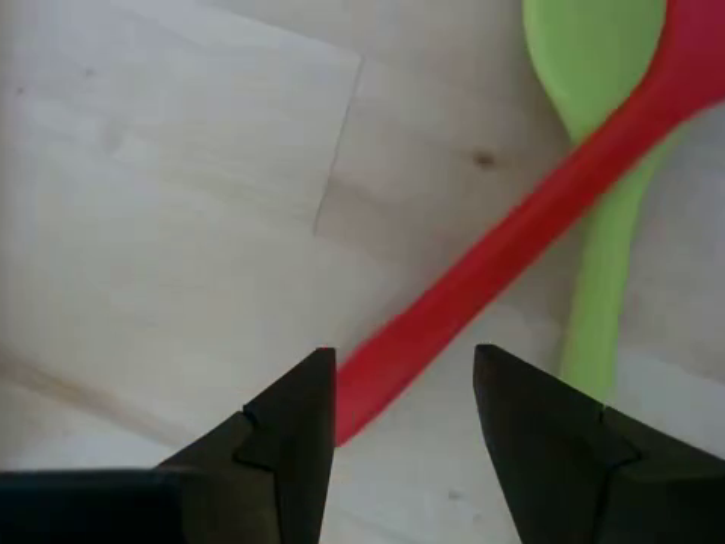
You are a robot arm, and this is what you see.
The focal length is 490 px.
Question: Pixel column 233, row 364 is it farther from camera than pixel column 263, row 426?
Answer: yes

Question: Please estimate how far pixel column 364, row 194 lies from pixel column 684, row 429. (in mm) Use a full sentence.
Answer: Pixel column 364, row 194 and pixel column 684, row 429 are 115 mm apart.

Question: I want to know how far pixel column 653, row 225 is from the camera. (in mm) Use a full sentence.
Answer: From where the picture was taken, pixel column 653, row 225 is about 124 mm away.

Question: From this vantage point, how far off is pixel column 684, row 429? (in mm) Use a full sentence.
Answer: Seen from the camera, pixel column 684, row 429 lies at a depth of 141 mm.

